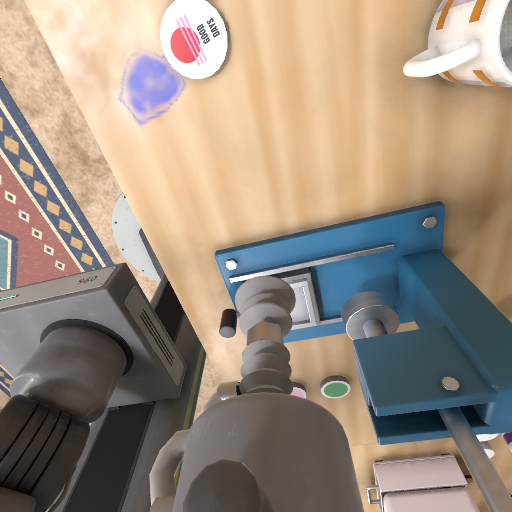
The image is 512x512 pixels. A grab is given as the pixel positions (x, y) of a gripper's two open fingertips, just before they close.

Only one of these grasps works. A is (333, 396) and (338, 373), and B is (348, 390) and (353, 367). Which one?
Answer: A

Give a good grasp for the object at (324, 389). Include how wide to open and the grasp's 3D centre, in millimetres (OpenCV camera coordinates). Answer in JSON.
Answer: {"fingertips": [[313, 388], [356, 382]], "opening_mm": 76, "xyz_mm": [140, 230, 534]}

